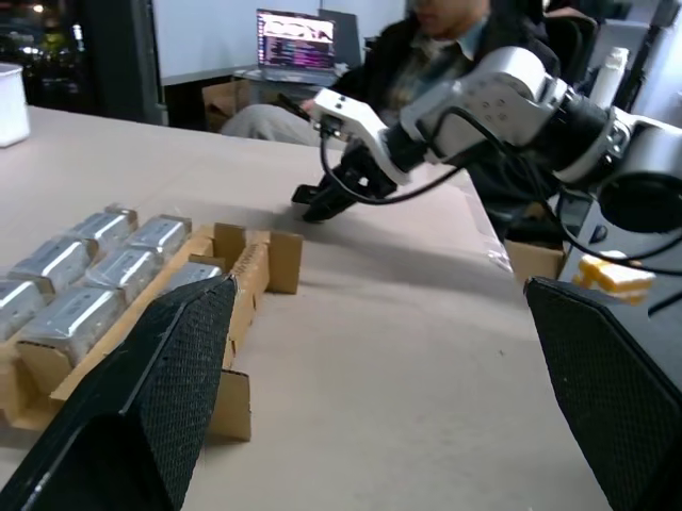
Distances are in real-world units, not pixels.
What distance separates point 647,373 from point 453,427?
19.6 centimetres

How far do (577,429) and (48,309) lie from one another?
237 mm

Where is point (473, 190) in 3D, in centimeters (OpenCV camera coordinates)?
(18.5, -9.8, 58.7)

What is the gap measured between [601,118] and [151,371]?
0.36 metres

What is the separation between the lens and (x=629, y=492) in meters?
0.07

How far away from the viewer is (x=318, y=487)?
0.20 m

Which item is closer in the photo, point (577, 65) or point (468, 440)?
point (468, 440)

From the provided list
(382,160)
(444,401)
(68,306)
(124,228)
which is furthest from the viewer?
(382,160)

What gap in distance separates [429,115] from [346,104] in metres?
0.07

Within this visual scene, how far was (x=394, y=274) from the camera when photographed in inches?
14.79

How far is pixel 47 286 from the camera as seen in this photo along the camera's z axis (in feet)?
0.80

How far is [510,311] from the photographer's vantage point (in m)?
0.35

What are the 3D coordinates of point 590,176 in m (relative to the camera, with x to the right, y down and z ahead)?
(0.197, -0.066, 0.329)

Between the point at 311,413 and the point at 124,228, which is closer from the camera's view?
the point at 311,413

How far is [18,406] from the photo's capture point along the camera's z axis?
210 mm

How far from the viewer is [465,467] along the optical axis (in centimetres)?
21.8

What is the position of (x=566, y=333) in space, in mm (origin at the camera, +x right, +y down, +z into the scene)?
(45, 15, 84)

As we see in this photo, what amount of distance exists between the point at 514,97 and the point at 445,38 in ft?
2.44

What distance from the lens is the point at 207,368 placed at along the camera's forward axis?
8.3cm

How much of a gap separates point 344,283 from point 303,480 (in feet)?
0.58

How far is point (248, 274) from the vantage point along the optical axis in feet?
0.93

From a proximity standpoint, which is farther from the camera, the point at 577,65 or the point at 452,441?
the point at 577,65

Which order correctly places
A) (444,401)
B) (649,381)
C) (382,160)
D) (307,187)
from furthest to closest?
(307,187) → (382,160) → (444,401) → (649,381)
